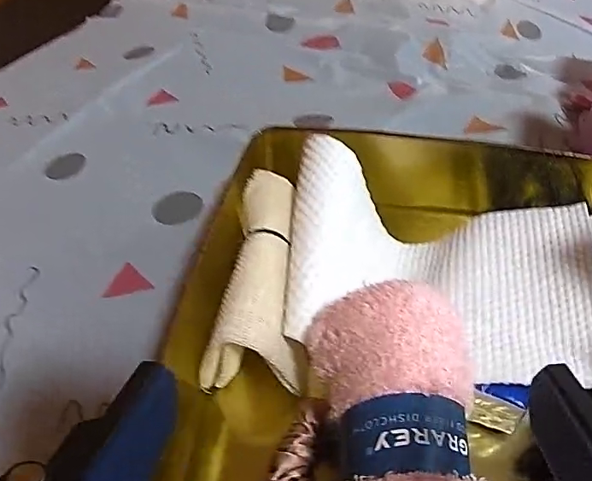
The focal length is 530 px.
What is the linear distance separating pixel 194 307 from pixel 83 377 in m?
0.075

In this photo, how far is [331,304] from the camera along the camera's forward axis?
0.195 meters

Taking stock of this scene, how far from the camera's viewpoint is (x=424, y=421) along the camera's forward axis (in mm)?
145

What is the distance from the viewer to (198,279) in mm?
206

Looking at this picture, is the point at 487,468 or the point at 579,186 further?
the point at 579,186

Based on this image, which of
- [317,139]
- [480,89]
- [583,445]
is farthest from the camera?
[480,89]

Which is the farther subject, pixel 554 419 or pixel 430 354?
pixel 430 354

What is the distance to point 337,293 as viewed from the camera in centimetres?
20.0

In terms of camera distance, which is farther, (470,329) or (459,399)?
(470,329)

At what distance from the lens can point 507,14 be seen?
544 mm

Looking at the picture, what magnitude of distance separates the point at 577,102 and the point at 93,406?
1.368 ft

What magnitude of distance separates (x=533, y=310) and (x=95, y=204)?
25.7 centimetres

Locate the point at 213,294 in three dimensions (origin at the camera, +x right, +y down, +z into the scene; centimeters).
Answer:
(-3.4, 2.2, 21.7)

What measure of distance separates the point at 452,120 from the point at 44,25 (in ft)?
1.648

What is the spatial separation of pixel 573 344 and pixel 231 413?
14.4 centimetres

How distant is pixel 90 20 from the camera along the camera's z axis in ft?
1.816

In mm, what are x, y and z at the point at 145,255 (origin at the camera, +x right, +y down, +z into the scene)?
(-83, 9, 283)

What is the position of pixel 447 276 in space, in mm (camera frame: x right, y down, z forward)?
(67, 16, 227)

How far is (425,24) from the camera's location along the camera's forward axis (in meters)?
0.502

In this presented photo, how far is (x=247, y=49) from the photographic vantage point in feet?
1.521

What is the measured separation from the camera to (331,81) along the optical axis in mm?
417

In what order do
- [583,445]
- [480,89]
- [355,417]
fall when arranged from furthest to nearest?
[480,89] > [355,417] > [583,445]

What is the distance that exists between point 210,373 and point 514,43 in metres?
0.458
